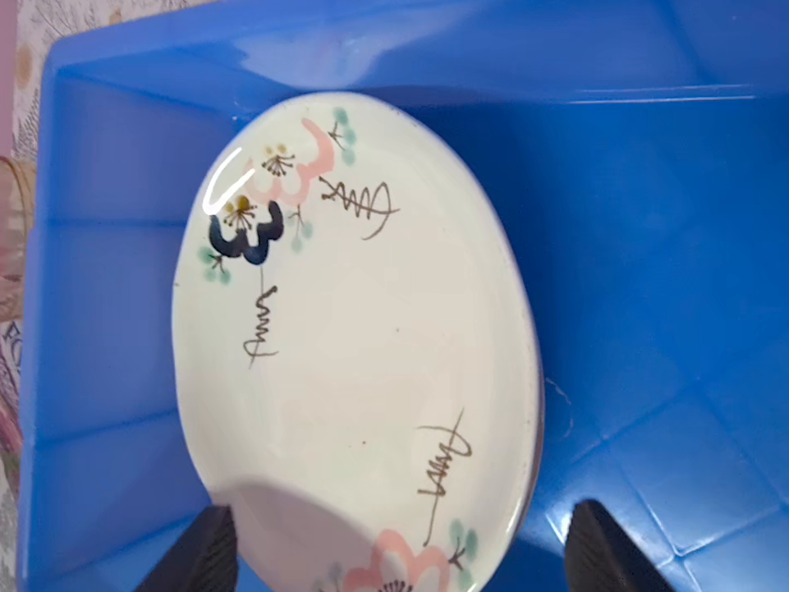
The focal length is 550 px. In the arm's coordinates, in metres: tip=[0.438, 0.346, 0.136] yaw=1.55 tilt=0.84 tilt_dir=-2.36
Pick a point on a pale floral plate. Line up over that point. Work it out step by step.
Pale floral plate: pixel (356, 356)
Where the gripper would land: (611, 405)
Offset right in the image ≈ -0.095 m
Offset up in the image ≈ 0.009 m
Image right, in the arm's axes = (cos(yaw), sin(yaw)) = (cos(1.55), sin(1.55)) = (0.021, 1.000)
Image up, in the arm's axes = (-sin(yaw), cos(yaw)) = (-1.000, 0.021)
Move = offset right × image right + offset up × image up = -0.095 × (0.021, 1.000) + 0.009 × (-1.000, 0.021) = (-0.011, -0.095) m
Goal = tip + move = (0.438, 0.346) + (-0.011, -0.095) = (0.427, 0.251) m
Length of the move = √((-0.011)² + (-0.095)²) = 0.096 m
Lined up before moving (within 0.02 m)? 0.096 ≥ 0.02, so no
